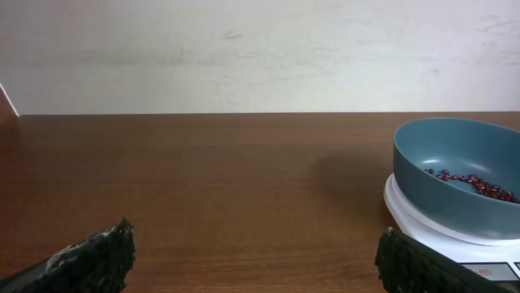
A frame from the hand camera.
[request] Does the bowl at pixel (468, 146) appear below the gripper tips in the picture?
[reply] No.
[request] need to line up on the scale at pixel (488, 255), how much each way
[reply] It needs 227 mm right and 139 mm down.
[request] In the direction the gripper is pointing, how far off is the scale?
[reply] Around 115 mm forward.
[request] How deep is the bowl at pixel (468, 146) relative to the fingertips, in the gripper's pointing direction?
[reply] The bowl: 243 mm.
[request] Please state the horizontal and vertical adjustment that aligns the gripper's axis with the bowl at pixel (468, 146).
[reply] Move 278 mm right and 81 mm down.
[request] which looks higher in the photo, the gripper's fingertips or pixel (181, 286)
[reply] In the photo, the gripper's fingertips appear higher than pixel (181, 286).
